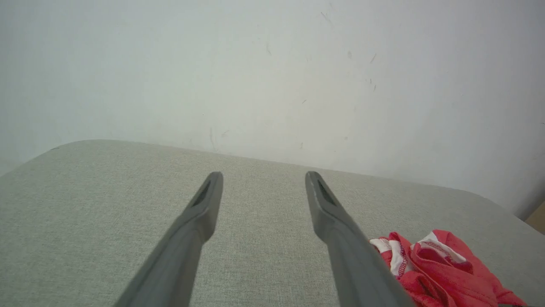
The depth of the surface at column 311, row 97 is 22.0 in.
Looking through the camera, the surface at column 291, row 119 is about 23.0 in away.
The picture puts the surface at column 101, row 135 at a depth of 22.6 in.
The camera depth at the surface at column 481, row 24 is 19.4 in.
